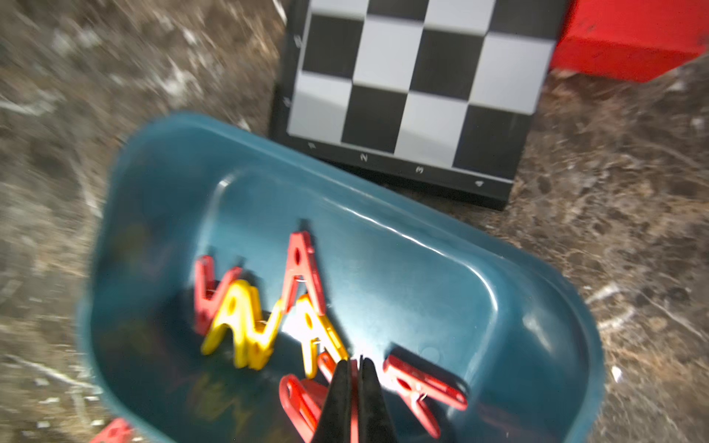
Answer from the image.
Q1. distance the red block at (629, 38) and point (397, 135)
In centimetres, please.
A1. 11.3cm or so.

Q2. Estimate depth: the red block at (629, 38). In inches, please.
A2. About 4.6in.

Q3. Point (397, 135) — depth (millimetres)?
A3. Around 139mm.

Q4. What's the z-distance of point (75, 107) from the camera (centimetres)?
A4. About 21.3cm.

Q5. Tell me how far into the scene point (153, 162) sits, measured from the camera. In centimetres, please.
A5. It's roughly 13.7cm from the lens.

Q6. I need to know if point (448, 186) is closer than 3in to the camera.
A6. No.

